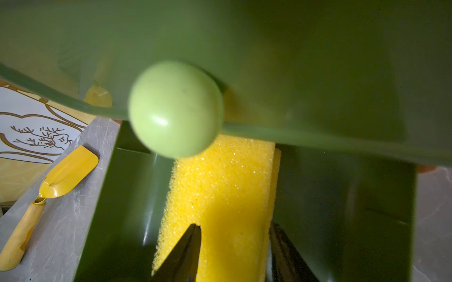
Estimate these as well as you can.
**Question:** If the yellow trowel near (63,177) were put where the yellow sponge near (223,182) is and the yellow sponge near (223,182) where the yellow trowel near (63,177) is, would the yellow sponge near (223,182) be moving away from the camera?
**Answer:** Yes

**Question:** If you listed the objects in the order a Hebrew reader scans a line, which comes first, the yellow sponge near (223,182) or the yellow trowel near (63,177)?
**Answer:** The yellow sponge

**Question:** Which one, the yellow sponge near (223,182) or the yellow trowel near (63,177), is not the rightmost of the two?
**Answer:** The yellow trowel

